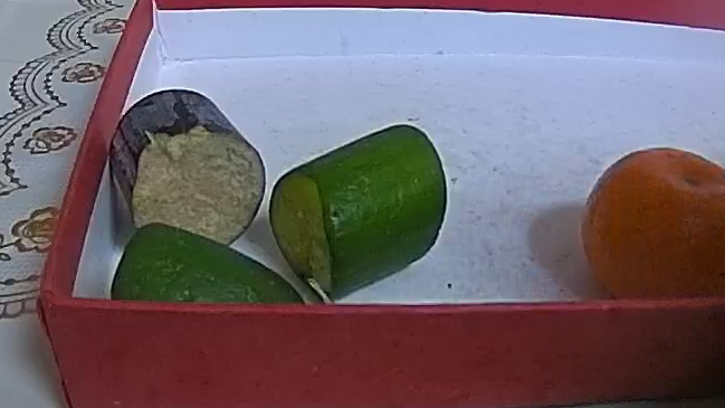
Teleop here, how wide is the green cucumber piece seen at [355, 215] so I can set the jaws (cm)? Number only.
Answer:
4.2
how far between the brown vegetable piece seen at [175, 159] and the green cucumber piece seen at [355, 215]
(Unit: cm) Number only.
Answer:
4.5
